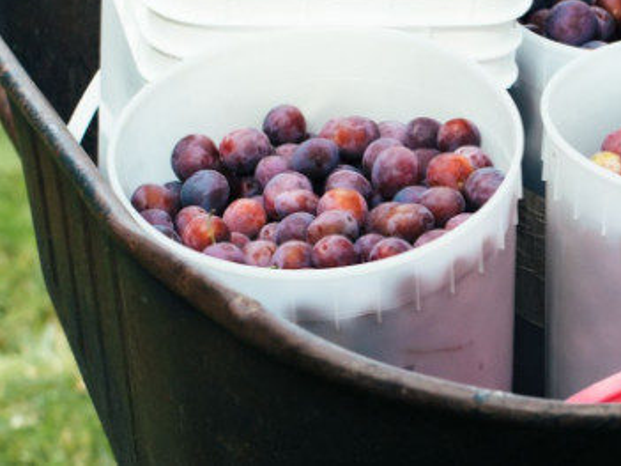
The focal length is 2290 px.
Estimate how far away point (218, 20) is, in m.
1.402
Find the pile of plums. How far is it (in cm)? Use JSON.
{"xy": [321, 190], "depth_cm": 140.3}
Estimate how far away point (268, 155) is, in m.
1.413
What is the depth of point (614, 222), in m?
1.327
